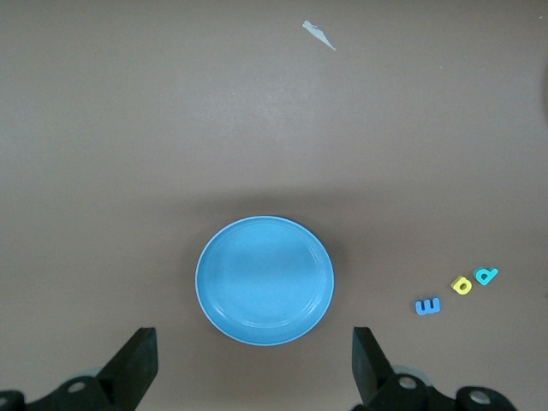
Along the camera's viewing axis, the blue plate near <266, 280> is 0.491 m out.
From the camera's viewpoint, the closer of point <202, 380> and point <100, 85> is point <100, 85>.
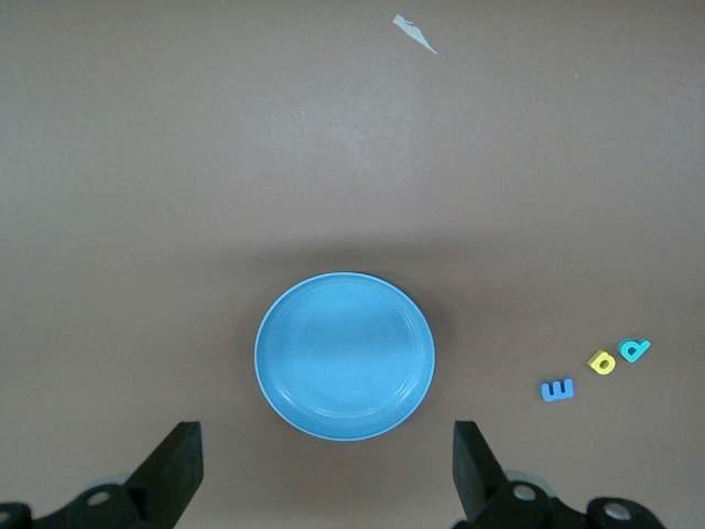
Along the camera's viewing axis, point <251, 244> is 0.467 m out.
